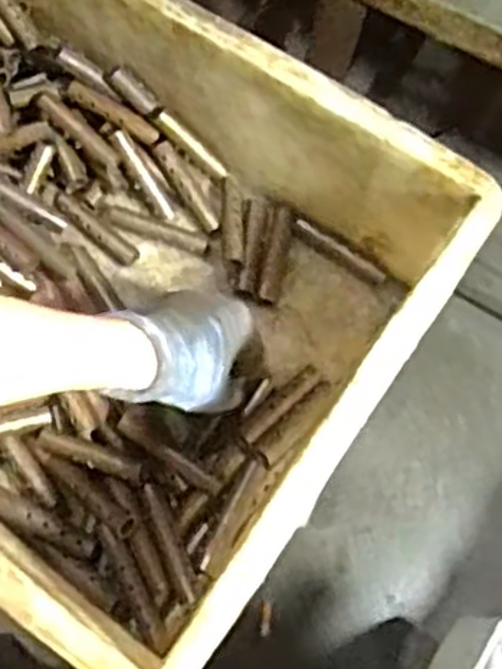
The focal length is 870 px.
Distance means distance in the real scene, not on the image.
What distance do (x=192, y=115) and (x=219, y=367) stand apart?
0.212 meters

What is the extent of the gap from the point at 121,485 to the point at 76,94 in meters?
0.289

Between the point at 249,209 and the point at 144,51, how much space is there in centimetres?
14.4

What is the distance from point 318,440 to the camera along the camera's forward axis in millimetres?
468

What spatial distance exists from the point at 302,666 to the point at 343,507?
21.0cm

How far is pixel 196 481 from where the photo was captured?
58.7 centimetres

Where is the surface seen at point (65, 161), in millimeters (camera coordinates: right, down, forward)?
(-142, -131, 646)

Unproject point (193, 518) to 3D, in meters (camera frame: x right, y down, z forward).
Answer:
(-0.039, 0.118, 0.589)

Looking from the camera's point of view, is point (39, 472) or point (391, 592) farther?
point (391, 592)

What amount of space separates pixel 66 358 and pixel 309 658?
86.3 centimetres

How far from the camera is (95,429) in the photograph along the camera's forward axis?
0.587 metres

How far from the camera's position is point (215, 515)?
58.8cm

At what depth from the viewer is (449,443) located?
133.4 centimetres

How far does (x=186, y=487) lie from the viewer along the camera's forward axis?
59.2 cm

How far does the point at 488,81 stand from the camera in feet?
4.787

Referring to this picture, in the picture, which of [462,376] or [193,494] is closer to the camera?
[193,494]

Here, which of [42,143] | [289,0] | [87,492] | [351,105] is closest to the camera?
[351,105]

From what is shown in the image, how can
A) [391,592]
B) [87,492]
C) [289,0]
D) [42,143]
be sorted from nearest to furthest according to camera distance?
[87,492] → [42,143] → [289,0] → [391,592]

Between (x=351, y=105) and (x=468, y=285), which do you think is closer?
(x=351, y=105)

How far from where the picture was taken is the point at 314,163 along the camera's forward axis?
2.024 feet

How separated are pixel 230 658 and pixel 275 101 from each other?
880 mm

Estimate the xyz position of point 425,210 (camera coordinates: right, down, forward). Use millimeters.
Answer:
(109, -79, 559)

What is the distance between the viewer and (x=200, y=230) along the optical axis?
658 mm
